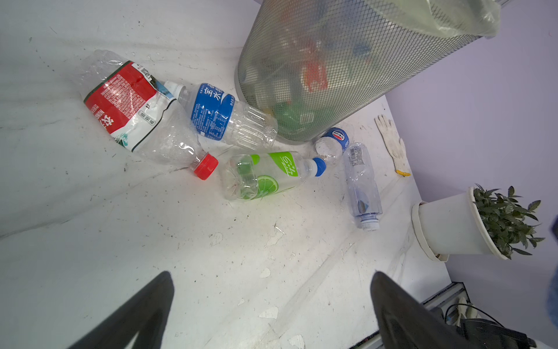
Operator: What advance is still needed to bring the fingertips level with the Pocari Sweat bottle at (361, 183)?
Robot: Approx. 30.2 cm.
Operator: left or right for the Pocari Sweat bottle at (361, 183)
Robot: Looks like right.
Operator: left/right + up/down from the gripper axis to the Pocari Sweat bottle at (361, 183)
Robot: You'd move 19.3 cm right and 12.2 cm down.
